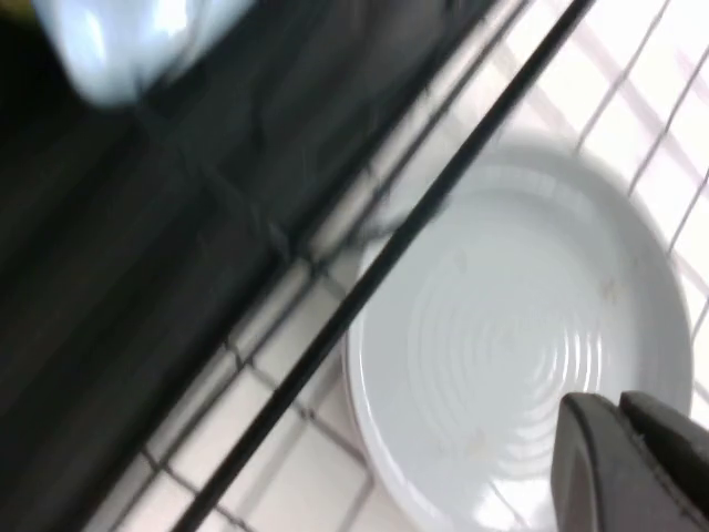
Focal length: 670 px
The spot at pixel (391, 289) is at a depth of 323 mm.
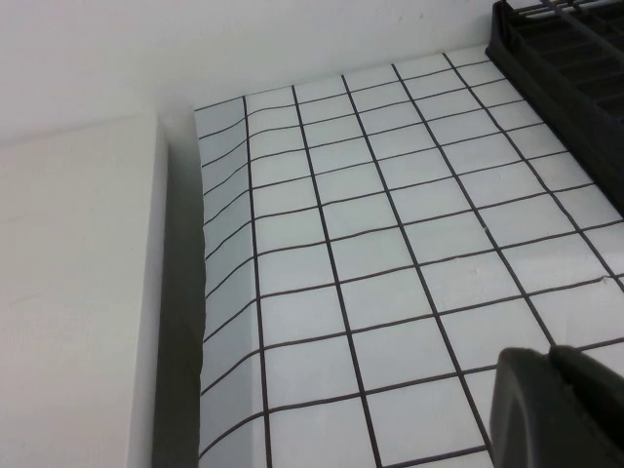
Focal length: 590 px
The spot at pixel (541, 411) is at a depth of 87 mm.
